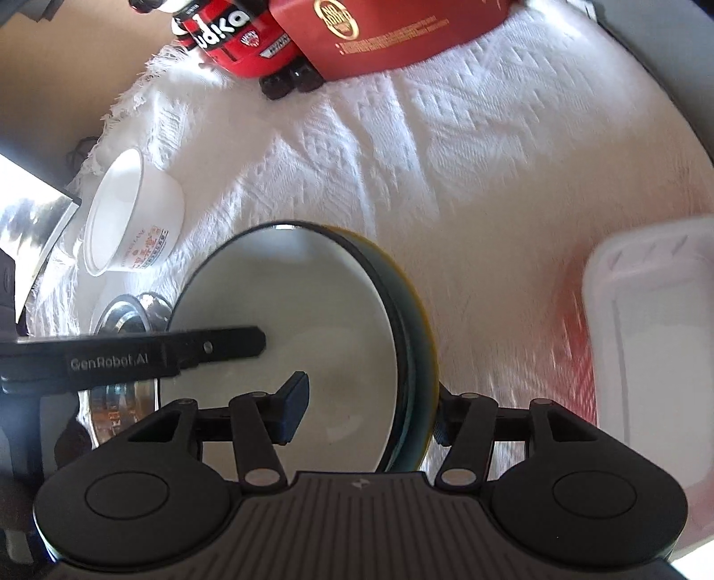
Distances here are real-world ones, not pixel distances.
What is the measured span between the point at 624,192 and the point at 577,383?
118 millimetres

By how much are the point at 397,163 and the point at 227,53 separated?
18.5 cm

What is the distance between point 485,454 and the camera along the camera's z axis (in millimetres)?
62

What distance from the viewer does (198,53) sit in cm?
23.5

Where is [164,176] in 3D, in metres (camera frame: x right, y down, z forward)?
(-0.208, -0.132, 0.291)

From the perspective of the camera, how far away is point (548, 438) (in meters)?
0.064

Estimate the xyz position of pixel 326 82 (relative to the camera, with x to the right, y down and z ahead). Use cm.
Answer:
(-3.4, -21.5, 27.6)

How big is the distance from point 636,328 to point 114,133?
1.924 feet

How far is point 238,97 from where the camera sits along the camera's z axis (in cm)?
31.1

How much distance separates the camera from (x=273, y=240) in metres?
0.131

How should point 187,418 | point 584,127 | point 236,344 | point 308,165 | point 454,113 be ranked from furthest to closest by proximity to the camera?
point 308,165, point 454,113, point 584,127, point 236,344, point 187,418

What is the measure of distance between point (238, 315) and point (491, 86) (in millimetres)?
235

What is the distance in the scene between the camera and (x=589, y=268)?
12.5cm

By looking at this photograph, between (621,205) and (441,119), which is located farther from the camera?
(441,119)

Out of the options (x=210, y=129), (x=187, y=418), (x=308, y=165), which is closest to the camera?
(x=187, y=418)

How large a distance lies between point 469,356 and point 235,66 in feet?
0.997

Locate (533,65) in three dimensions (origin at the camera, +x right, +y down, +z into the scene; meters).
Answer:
(0.135, -0.184, 0.185)

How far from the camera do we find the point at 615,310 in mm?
140

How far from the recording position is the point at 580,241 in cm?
15.8

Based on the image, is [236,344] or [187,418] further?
[236,344]

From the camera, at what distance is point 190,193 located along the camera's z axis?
0.324m

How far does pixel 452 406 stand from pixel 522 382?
3.64 inches

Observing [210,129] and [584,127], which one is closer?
[584,127]
